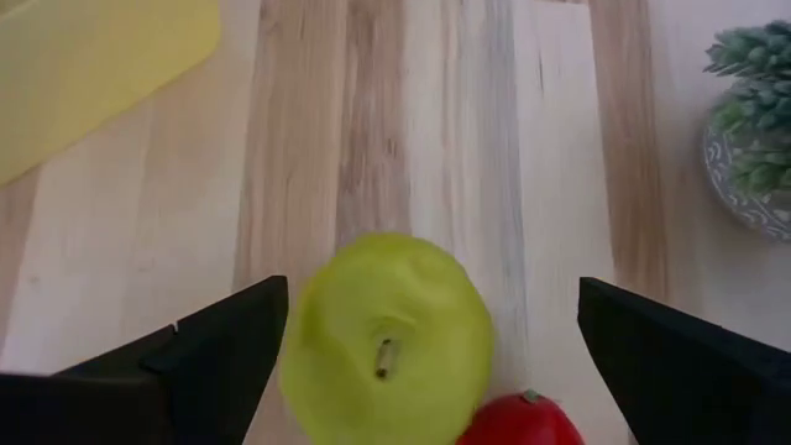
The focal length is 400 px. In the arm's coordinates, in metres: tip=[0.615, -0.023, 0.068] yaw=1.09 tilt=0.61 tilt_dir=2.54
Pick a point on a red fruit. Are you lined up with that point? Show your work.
Red fruit: pixel (525, 423)
Spot straight below the gripper: (428, 294)
Gap right in the image ≈ 0.039 m
Gap up in the image ≈ -0.042 m
Image right, in the arm's axes = (cos(yaw), sin(yaw)) = (cos(1.09), sin(1.09)) = (0.462, 0.887)
Image up, in the arm's axes = (-sin(yaw), cos(yaw)) = (-0.887, 0.462)
Move = gap right × image right + gap up × image up = 0.039 × (0.462, 0.887) + (-0.042) × (-0.887, 0.462) = (0.055, 0.015) m
Target = tip + move = (0.615, -0.023) + (0.055, 0.015) = (0.670, -0.008) m
Distance to move = √(0.055² + 0.015²) = 0.057 m
Lined up (within 0.02 m)? 0.057 ≥ 0.02, so no
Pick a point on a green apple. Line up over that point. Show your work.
Green apple: pixel (386, 335)
Spot straight below the gripper: (428, 294)
Gap right in the image ≈ -0.012 m
Gap up in the image ≈ -0.012 m
Image right, in the arm's axes = (cos(yaw), sin(yaw)) = (cos(1.09), sin(1.09)) = (0.462, 0.887)
Image up, in the arm's axes = (-sin(yaw), cos(yaw)) = (-0.887, 0.462)
Move = gap right × image right + gap up × image up = -0.012 × (0.462, 0.887) + (-0.012) × (-0.887, 0.462) = (0.005, -0.016) m
Target = tip + move = (0.615, -0.023) + (0.005, -0.016) = (0.620, -0.039) m
Distance to move = √(0.005² + (-0.016)²) = 0.017 m
Lined up already (within 0.02 m)? 0.017 < 0.02, so yes
